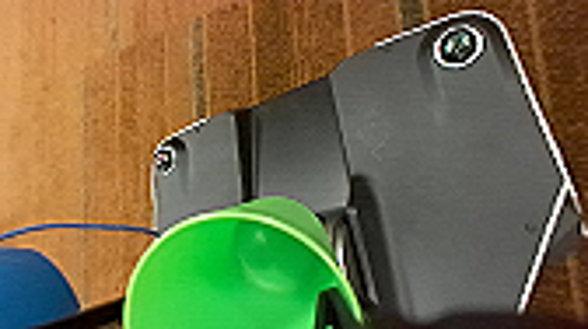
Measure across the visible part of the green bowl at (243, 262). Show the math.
Real span ≈ 9.4 cm
Endpoints: (141, 262), (334, 262)
Apparent span = 334 − 141 = 193 px
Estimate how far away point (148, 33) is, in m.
1.111
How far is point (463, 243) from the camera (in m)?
0.378
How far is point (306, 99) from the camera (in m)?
0.559
